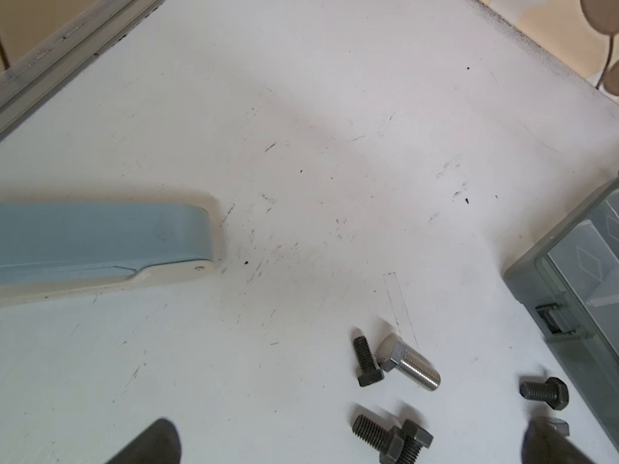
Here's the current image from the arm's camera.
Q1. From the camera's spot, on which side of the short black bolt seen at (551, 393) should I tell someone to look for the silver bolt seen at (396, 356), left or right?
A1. left

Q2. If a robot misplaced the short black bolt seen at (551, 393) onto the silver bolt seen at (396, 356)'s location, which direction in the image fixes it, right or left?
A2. right

